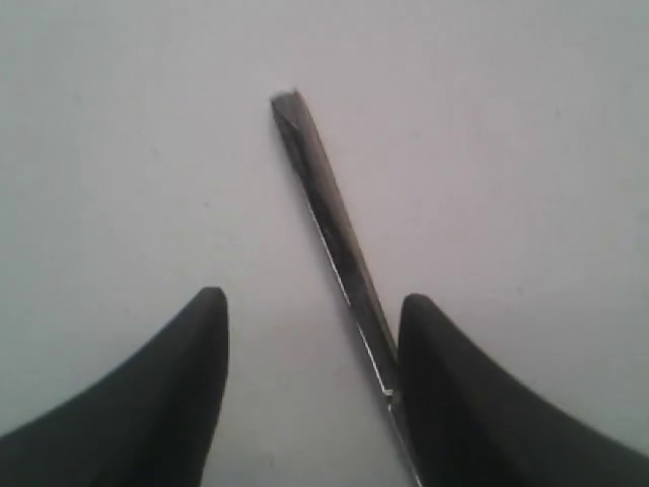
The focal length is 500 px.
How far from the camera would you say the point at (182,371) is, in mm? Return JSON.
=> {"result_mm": 83}
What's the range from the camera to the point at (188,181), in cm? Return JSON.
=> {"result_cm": 16.2}
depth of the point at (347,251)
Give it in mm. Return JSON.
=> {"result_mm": 162}
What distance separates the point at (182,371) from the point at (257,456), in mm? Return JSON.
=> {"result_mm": 104}
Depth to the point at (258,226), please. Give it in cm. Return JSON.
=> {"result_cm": 16.6}
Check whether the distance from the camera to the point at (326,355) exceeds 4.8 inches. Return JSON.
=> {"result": true}
